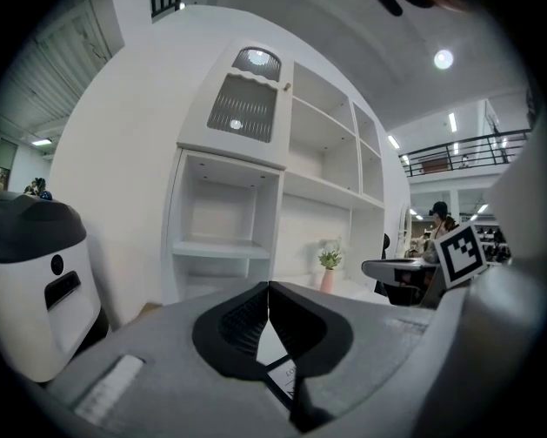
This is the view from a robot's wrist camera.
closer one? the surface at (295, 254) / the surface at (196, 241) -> surface at (196, 241)
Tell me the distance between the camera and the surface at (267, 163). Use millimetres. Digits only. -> 342
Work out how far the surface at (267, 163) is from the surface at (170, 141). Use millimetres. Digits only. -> 475
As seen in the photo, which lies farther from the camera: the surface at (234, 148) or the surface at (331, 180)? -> surface at (331, 180)
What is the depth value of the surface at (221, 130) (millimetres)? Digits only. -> 289
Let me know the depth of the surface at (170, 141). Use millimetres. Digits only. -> 428
